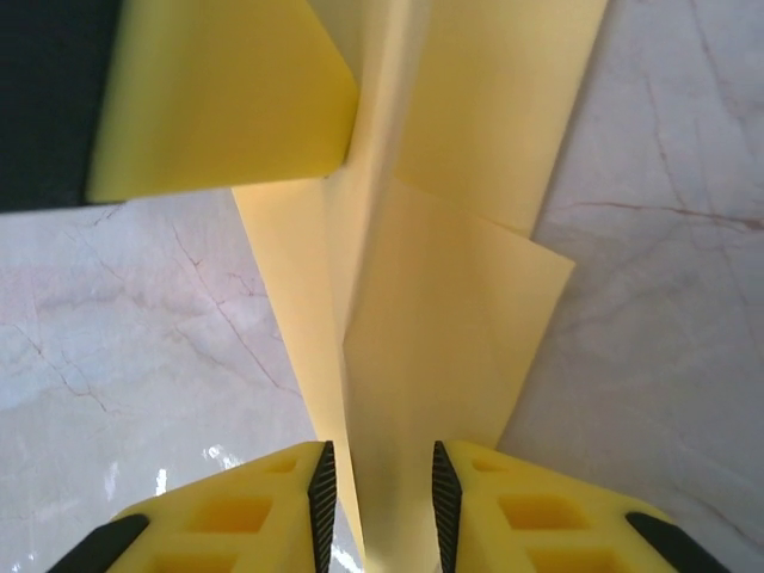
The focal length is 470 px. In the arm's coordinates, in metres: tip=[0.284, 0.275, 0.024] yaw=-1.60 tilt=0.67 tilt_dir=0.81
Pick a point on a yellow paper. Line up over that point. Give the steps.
Yellow paper: at (503, 66)
Spot straight below the gripper: (413, 444)
Offset right in the picture ≈ 0.022 m
Offset up in the picture ≈ 0.076 m
Picture right, in the arm's axes = (cos(yaw), sin(yaw)) = (cos(-1.60), sin(-1.60)) = (-0.029, -1.000)
Picture up, in the arm's axes = (-sin(yaw), cos(yaw)) = (1.000, -0.029)
Move = offset right * picture right + offset up * picture up = 0.022 * (-0.029, -1.000) + 0.076 * (1.000, -0.029) = (0.075, -0.024) m
Goal = tip + move = (0.284, 0.275) + (0.075, -0.024) = (0.359, 0.251) m
Length of the move = sqrt(0.075^2 + (-0.024)^2) = 0.079 m
Lined up already (within 0.02 m)? 0.079 >= 0.02, so no
